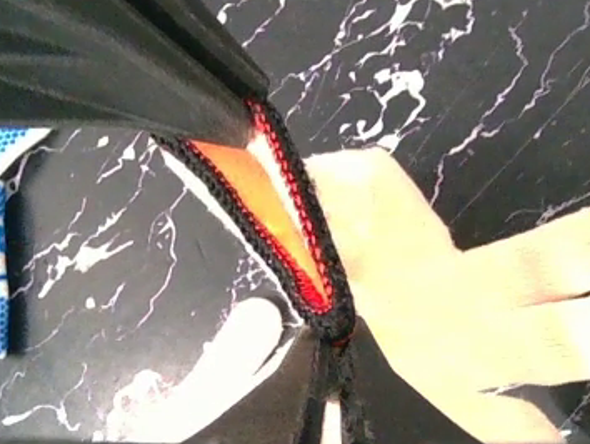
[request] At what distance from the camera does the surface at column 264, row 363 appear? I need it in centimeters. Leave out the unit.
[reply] 29.7
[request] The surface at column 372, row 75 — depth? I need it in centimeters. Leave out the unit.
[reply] 31.4
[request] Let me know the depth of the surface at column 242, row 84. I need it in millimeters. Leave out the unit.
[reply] 149
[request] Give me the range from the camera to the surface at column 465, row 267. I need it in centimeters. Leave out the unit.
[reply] 25.2
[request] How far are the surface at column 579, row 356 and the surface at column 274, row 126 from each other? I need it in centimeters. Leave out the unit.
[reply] 15.7
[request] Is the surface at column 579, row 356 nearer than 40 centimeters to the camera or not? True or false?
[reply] True
